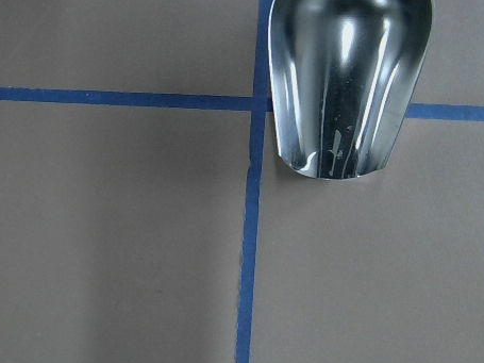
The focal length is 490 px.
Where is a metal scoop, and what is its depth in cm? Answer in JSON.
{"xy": [351, 15], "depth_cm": 30.3}
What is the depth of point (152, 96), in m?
0.360
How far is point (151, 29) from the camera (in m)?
0.361
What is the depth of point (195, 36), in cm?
35.6
